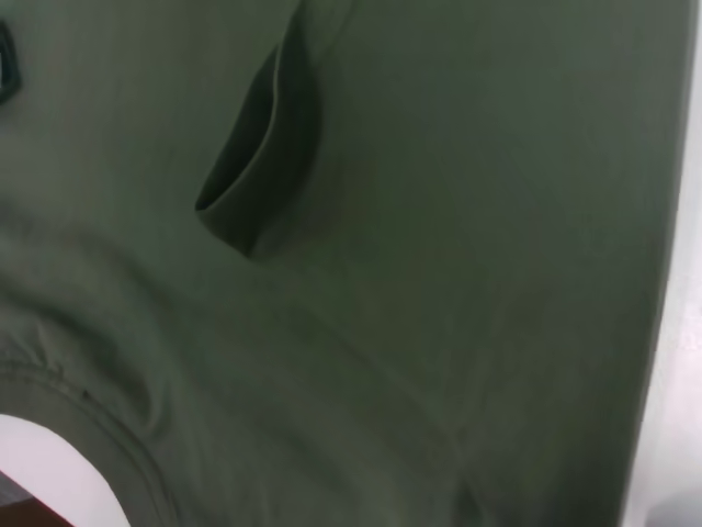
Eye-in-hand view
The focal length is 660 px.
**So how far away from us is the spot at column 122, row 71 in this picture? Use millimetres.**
around 315 millimetres

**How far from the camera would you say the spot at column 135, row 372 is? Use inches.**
around 12.3 inches

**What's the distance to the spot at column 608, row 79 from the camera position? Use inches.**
around 7.7 inches

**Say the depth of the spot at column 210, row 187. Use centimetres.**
around 23.8 centimetres

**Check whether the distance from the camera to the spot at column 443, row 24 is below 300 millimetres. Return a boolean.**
true

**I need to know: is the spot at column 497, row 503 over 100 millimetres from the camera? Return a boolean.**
true

